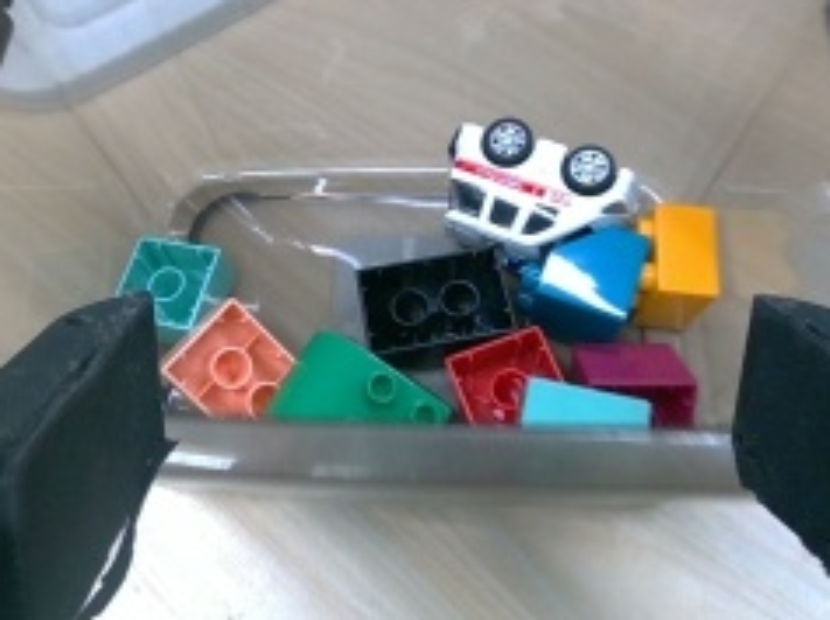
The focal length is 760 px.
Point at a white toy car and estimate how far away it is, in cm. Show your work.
Pixel: (534, 187)
Opposite edges: (454, 172), (631, 216)
Size in the image = √((631 − 454)² + (216 − 172)²) = 182 px
Actual size ≈ 5.8 cm
Depth = focal length × actual size / size in the image = 760 × 5.8 / 182 = 24.2 cm
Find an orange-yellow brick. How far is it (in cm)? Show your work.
Pixel: (677, 285)
Opposite edges: (677, 204), (677, 327)
Size in the image = 327 − 204 = 123 px
Actual size ≈ 4.0 cm
Depth = focal length × actual size / size in the image = 760 × 4.0 / 123 = 24.7 cm
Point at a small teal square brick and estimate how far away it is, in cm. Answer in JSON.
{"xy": [176, 271], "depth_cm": 26.4}
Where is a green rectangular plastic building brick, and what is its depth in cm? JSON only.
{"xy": [341, 387], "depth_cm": 23.3}
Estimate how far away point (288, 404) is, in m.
0.232
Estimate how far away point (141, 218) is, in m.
0.300
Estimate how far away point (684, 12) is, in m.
0.331
